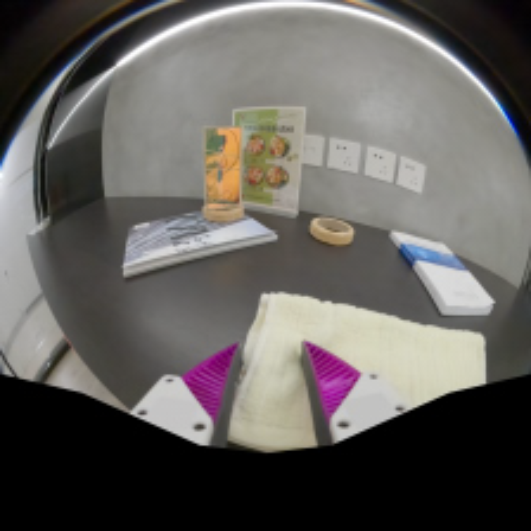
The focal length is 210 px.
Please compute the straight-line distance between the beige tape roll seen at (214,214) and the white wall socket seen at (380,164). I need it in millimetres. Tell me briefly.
Best guess: 458 mm.
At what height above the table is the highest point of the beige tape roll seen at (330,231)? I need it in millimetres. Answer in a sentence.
It reaches 30 mm.
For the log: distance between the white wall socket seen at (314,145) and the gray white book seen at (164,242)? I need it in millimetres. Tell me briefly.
Just about 451 mm.
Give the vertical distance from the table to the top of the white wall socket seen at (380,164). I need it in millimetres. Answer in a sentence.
It reaches 227 mm.
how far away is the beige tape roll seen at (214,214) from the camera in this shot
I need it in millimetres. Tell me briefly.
Depth: 462 mm.
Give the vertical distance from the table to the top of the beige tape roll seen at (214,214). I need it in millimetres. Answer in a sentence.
Its top is 35 mm up.
